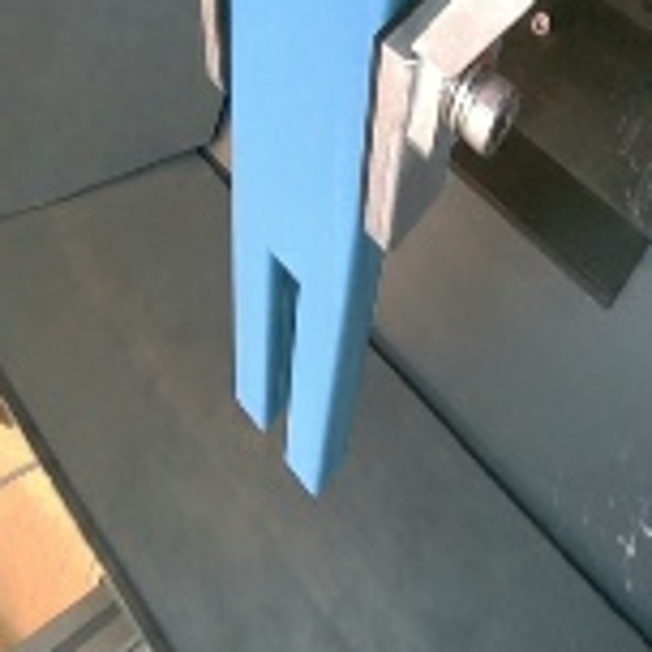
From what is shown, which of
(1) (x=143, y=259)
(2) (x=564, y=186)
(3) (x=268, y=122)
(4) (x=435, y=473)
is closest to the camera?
(3) (x=268, y=122)

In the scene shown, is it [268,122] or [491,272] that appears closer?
[268,122]

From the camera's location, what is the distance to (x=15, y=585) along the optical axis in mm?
2338

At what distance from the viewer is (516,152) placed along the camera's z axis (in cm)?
39.1

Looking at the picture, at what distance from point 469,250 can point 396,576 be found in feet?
0.527

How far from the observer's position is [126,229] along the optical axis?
1.726ft

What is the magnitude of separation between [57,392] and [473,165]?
32.0 centimetres

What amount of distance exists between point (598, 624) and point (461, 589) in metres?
0.079

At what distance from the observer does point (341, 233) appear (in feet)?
0.475

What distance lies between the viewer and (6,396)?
499mm

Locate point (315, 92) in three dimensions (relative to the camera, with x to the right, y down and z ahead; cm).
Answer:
(-0.2, -3.4, 12.9)

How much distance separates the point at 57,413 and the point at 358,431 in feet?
0.720

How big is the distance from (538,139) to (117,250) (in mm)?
318

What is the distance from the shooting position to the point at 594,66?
1.206 ft

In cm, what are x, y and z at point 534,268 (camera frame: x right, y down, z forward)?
(12.6, -2.7, 41.3)

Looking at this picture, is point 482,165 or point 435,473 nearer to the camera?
point 482,165

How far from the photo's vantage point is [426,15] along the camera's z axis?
10.5 cm

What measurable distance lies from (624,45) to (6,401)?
1.489 ft

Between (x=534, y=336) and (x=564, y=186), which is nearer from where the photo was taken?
(x=564, y=186)

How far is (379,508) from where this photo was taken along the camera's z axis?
443 millimetres

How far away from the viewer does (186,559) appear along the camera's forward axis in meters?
0.446

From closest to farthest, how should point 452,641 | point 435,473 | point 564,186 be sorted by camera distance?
point 564,186 < point 452,641 < point 435,473

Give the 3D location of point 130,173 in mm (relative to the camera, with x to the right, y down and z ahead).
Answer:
(-162, -95, 543)
